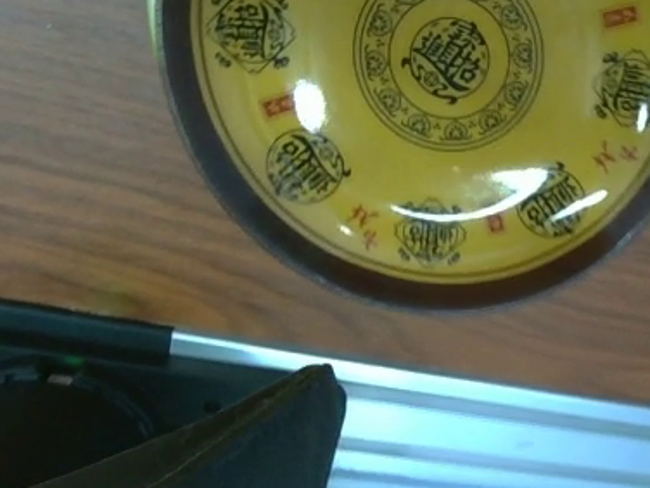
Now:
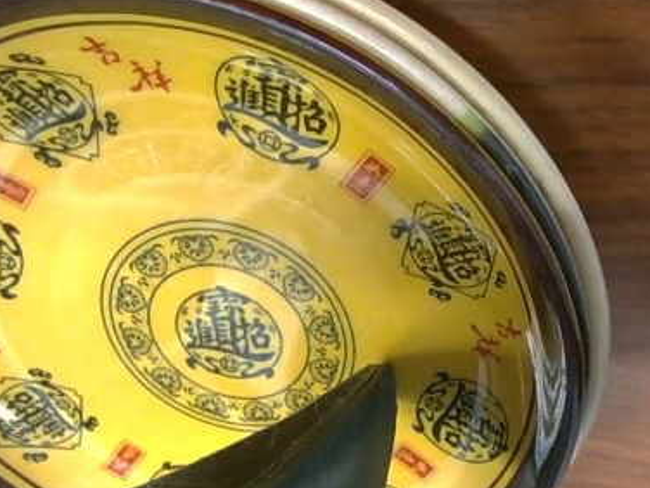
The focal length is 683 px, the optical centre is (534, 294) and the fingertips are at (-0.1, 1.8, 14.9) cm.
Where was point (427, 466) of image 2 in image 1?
[501, 225]
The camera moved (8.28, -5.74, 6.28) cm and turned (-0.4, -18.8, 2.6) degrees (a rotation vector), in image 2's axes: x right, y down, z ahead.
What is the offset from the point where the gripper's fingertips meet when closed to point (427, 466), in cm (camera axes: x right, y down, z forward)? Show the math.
In image 1: (501, 225)
Lens distortion: small
With the camera's turn undone = (501, 225) rotated by (0.4, 18.8, -2.6) degrees = (727, 214)
Parallax in x = 727 - 427 = 300 px
Pixels from centre = 727 - 534 = 193 px
Depth = (focal length * move right - pixels from centre * move ahead) / parallax = (683 * 8.28 - 193 * 6.28) / 300 = (5655.24 - 1212.04) / 300 = 4443.2 / 300 = 14.8 cm
Right of the camera = (x - centre x) * depth / focal length = (427 - 534) * 14.8 / 683 = -2.3 cm
Down from the camera = (y - centre y) * depth / focal length = (466 - 294) * 14.8 / 683 = 3.7 cm
Offset = (right, down, depth) - fingertips = (-2.3, 3.7, 14.8) - (-0.1, 1.8, 14.9) = (-2.2, 1.9, -0.1) cm
Between the fingers? maybe
